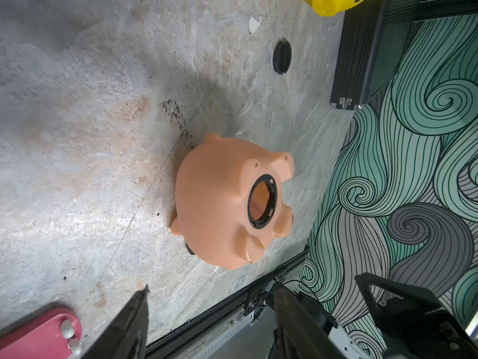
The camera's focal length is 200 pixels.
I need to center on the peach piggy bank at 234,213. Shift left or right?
Right for the peach piggy bank at 234,213.
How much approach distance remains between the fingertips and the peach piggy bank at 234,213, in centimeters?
6.5 cm more.
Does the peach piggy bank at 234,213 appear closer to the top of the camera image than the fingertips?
Yes.
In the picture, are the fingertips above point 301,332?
Yes.
